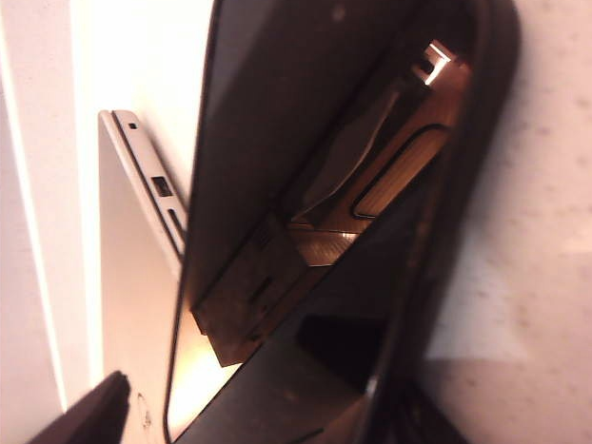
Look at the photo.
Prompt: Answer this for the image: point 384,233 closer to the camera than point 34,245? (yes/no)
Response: Yes.

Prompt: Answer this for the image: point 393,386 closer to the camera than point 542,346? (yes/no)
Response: No.

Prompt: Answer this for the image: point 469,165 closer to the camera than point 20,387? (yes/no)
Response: Yes.

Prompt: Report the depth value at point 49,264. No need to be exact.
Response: Roughly 534mm.

